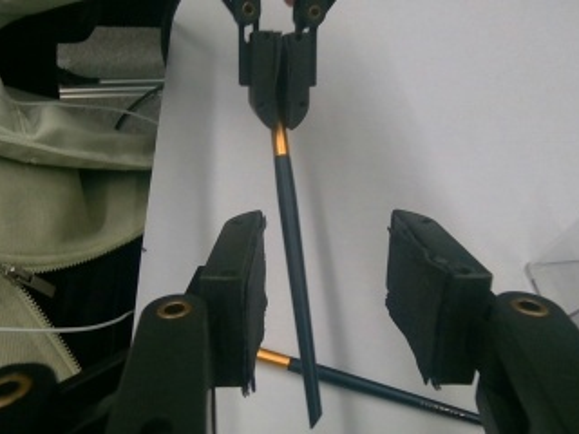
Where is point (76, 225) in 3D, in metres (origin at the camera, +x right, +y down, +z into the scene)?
(-0.158, 0.006, 0.294)

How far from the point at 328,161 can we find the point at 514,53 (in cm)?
25.0

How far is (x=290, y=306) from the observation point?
0.24 metres

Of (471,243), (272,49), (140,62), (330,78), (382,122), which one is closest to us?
(272,49)

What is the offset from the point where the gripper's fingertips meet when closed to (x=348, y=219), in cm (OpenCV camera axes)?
(3.1, -0.5, 16.3)

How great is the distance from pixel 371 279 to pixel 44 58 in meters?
0.39

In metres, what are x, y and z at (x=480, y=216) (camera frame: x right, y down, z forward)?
(0.137, -0.001, 0.280)

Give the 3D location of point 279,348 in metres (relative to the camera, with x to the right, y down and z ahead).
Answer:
(-0.006, 0.075, 0.225)

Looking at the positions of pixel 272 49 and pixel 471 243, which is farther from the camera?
pixel 471 243

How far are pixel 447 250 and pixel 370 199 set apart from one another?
0.21 metres

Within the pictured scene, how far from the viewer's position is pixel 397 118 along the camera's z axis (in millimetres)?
334

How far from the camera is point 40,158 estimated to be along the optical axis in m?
0.28

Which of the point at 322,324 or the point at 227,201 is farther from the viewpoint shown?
the point at 227,201

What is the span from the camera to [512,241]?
269mm

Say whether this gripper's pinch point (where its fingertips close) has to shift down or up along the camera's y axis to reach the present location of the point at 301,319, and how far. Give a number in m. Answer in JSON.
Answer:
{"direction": "down", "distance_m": 0.037}

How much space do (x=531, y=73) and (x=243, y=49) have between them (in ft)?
1.10

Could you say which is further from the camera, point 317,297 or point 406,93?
point 406,93

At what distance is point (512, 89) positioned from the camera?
0.36m

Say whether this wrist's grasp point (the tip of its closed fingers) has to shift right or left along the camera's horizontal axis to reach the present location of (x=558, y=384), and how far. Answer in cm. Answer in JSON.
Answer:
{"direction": "right", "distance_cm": 2.6}

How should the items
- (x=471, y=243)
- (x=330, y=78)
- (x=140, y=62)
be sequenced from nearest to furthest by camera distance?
(x=471, y=243)
(x=330, y=78)
(x=140, y=62)

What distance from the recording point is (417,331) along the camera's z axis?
0.08 meters

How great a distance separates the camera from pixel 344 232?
26.9 centimetres

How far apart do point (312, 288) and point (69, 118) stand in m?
0.25

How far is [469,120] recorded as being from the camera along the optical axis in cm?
33.6

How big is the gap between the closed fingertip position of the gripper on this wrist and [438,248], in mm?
39

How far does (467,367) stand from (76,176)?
32.4 cm

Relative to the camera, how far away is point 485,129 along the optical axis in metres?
0.33
